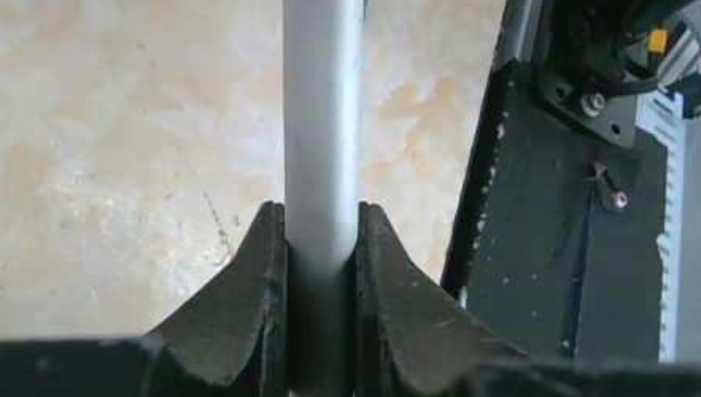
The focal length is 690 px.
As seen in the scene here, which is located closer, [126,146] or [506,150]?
[126,146]

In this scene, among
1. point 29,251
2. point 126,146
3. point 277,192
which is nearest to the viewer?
point 29,251

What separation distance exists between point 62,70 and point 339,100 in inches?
6.87

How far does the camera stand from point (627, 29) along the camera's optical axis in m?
0.389

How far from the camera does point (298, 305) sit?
11.7 cm

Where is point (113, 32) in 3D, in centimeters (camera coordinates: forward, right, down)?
(25.6, -9.1, -6.4)

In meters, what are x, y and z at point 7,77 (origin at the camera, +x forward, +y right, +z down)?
(0.232, -0.120, -0.042)

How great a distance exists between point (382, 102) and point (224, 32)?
79mm

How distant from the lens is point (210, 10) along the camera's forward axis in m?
0.281

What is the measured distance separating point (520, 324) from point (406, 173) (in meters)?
0.084

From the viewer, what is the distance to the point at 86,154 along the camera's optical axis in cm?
23.9

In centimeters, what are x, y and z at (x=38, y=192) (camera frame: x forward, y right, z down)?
(22.7, -10.5, -0.2)

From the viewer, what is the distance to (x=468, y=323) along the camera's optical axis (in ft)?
0.287

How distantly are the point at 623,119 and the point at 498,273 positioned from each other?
0.133m

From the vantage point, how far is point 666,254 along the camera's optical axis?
14.78 inches

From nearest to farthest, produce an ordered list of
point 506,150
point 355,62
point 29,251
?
point 355,62 < point 29,251 < point 506,150

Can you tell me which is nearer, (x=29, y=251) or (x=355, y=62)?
(x=355, y=62)

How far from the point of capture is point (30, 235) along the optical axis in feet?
0.731

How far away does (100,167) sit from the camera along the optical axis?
0.789ft

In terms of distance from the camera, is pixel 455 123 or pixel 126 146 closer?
pixel 126 146

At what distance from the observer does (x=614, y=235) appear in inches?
14.13

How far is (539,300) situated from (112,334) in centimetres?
19.1

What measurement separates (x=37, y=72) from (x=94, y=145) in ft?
0.109
